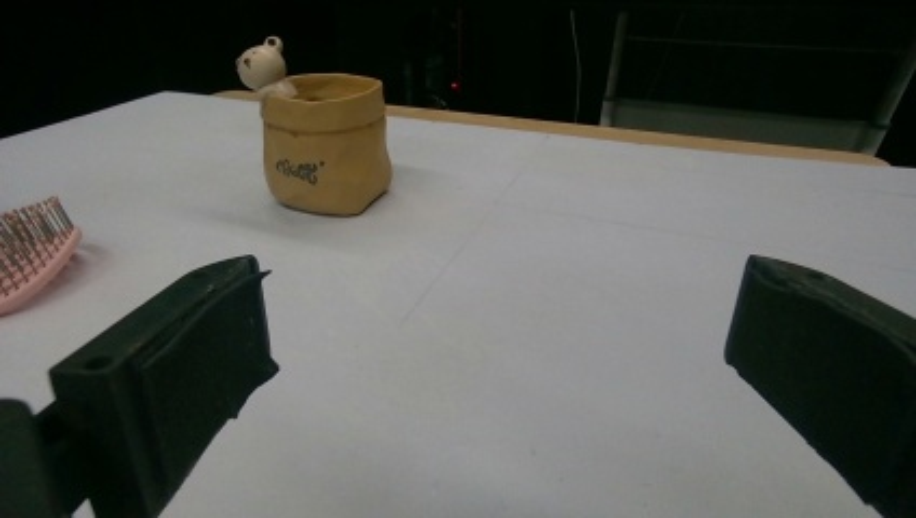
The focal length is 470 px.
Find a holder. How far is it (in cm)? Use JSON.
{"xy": [325, 143], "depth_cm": 28.3}
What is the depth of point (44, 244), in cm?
25.9
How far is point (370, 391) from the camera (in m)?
0.188
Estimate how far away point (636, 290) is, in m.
0.239
